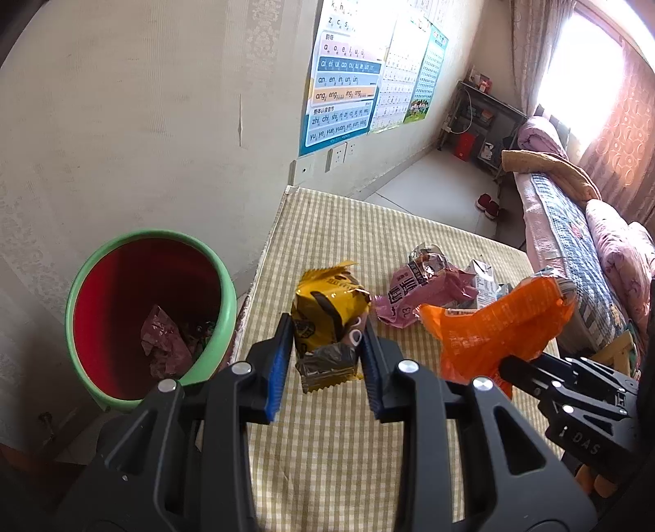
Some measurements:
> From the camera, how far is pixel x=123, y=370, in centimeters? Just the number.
27.1
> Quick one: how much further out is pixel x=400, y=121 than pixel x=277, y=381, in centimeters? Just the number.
98.8
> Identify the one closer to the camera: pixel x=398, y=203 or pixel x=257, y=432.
pixel x=257, y=432
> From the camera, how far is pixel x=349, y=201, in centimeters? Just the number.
44.5
